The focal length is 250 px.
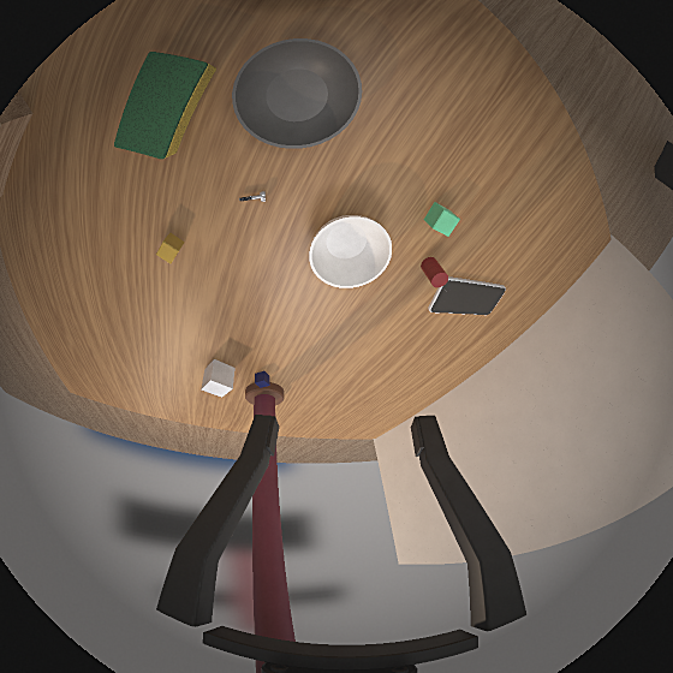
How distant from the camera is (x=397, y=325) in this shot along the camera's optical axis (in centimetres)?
43.4

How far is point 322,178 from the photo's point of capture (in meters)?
0.231

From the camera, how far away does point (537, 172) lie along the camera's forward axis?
219 millimetres

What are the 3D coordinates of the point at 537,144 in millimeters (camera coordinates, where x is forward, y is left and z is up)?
(186, -272, 259)

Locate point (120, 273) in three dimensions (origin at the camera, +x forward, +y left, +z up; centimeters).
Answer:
(25.9, 31.1, 9.1)

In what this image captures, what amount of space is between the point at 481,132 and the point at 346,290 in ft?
0.941

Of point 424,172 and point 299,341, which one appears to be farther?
point 299,341

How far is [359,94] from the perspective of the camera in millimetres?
142

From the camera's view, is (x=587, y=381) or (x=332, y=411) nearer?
(x=587, y=381)

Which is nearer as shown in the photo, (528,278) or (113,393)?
(528,278)

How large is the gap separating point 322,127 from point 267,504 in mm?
506

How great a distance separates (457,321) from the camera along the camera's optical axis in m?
0.451

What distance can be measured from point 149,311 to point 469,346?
2.131 ft

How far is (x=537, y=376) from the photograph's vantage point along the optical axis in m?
0.472

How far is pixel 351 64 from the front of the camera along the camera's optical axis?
0.118 m

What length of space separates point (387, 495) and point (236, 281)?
91.4cm

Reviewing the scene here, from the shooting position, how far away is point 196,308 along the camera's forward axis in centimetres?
33.8

